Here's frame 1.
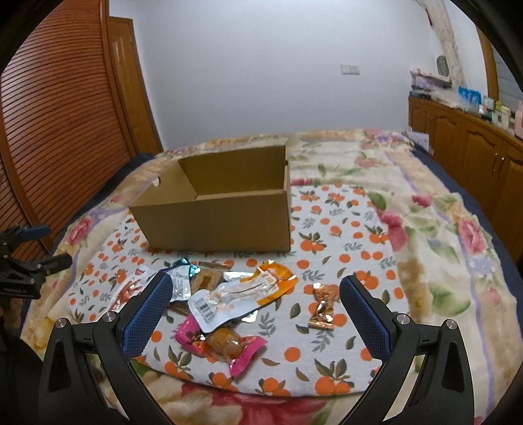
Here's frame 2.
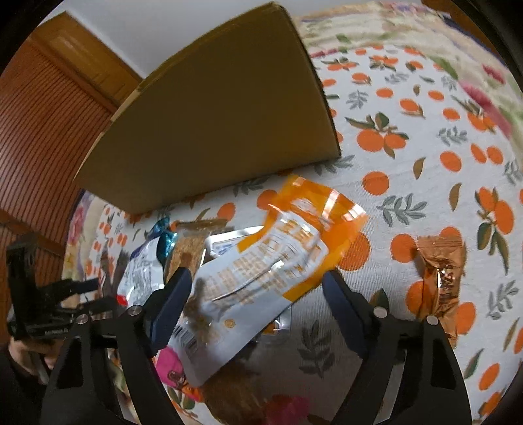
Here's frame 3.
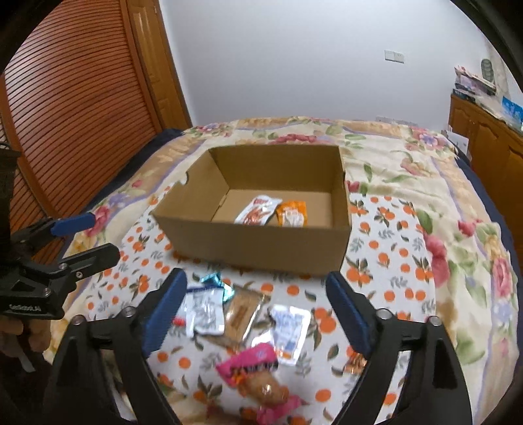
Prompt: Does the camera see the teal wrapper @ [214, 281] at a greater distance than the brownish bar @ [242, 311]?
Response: Yes.

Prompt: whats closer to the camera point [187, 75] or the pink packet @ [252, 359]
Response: The pink packet @ [252, 359].

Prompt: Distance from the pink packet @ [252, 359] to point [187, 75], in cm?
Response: Around 219.4 cm.

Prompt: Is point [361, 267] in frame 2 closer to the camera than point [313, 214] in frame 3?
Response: Yes.

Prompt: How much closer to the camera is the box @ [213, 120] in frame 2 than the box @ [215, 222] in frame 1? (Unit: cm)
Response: 21.2 cm.

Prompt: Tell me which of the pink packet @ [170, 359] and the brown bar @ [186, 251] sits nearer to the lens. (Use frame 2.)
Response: The pink packet.

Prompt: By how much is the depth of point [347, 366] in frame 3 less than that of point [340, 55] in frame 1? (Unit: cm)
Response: 100.7 cm.

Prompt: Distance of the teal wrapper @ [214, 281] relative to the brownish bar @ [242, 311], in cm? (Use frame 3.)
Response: Around 7.3 cm.

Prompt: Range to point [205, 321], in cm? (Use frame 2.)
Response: Around 11.9 cm.

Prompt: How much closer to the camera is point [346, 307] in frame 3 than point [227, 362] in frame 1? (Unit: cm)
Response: 12.8 cm.

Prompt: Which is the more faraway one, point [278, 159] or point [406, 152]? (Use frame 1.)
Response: Point [406, 152].

